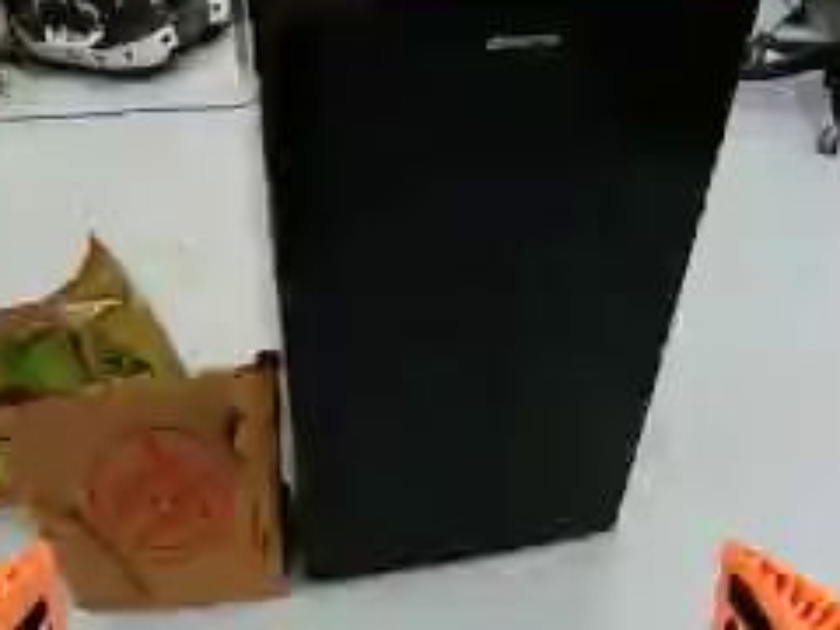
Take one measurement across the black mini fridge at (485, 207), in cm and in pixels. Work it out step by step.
Actual span ~ 44.0 cm
Edge pixels: (272, 231), (704, 184)
Apparent span = sqrt((704 - 272)**2 + (231 - 184)**2) = 435 px
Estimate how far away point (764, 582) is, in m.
0.16
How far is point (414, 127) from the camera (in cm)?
74.6
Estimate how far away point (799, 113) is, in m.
2.33
